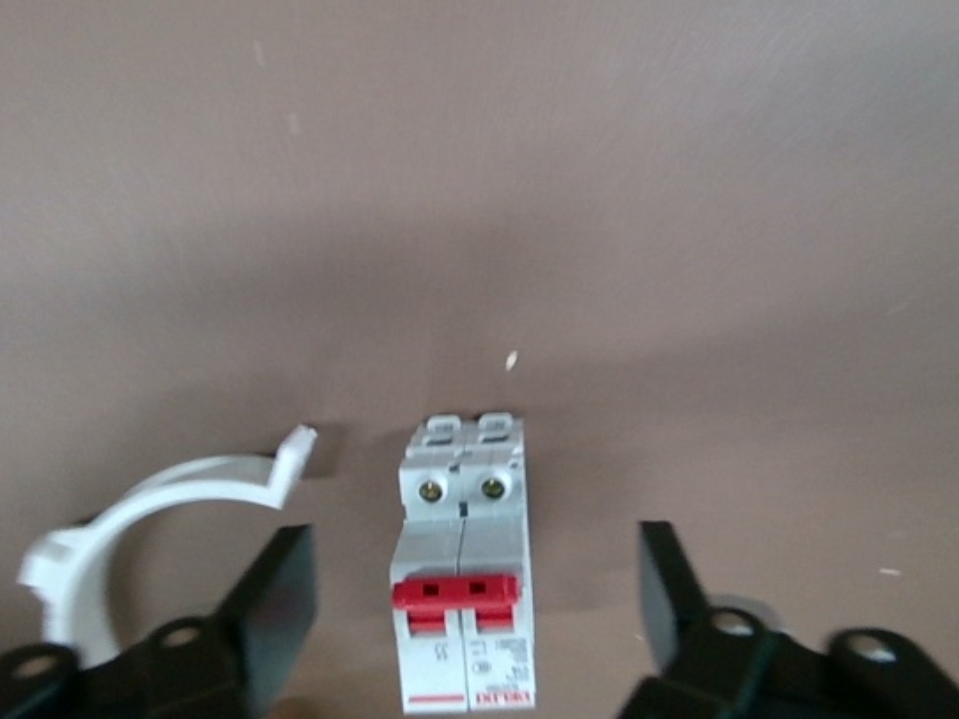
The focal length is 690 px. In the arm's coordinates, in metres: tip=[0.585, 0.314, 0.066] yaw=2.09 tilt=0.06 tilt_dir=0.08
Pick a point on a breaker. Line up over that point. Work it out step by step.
Breaker: pixel (459, 567)
Where the gripper would land: (484, 491)
Offset right in the picture ≈ -0.005 m
Offset up in the picture ≈ -0.011 m
Picture right, in the arm's axes = (cos(yaw), sin(yaw)) = (cos(2.09), sin(2.09)) = (-0.496, 0.868)
Picture up, in the arm's axes = (-sin(yaw), cos(yaw)) = (-0.868, -0.496)
Move = offset right × picture right + offset up × picture up = -0.005 × (-0.496, 0.868) + (-0.011) × (-0.868, -0.496) = (0.012, 0.001) m
Goal = tip + move = (0.585, 0.314) + (0.012, 0.001) = (0.597, 0.315) m
Distance to move = √(0.012² + 0.001²) = 0.012 m
Lined up before moving (within 0.02 m)? 0.012 < 0.02, so yes
